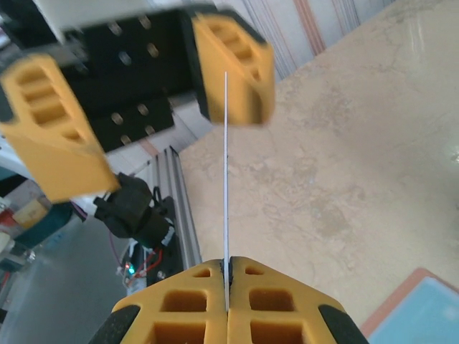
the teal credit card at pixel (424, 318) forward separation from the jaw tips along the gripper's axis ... 9.9cm
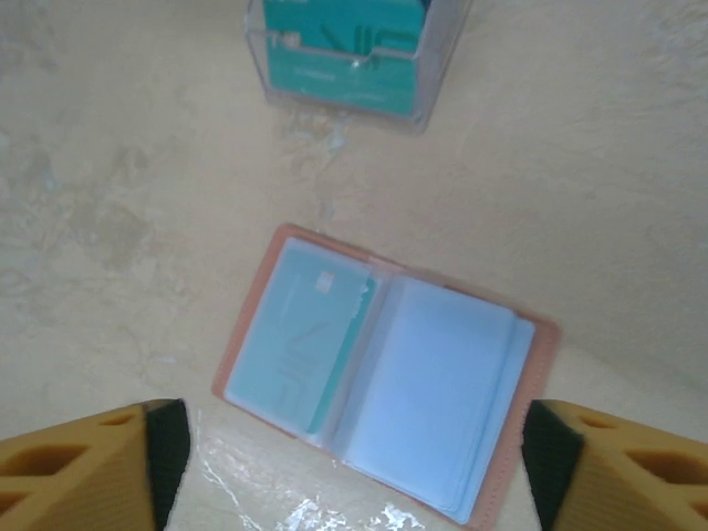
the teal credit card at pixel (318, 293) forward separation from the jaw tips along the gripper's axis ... 13.4cm
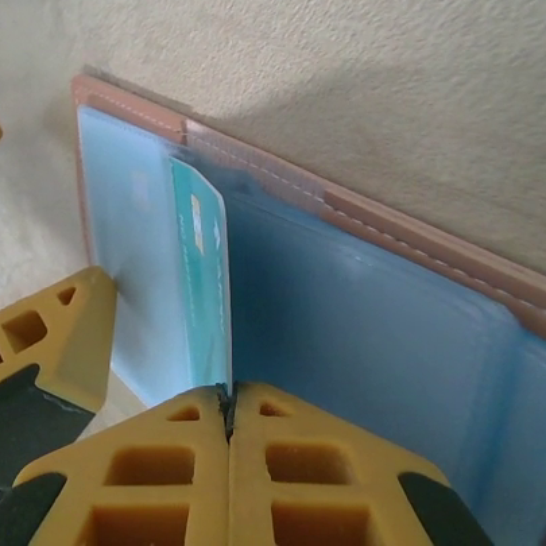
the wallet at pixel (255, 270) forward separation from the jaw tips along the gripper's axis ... 2.4cm
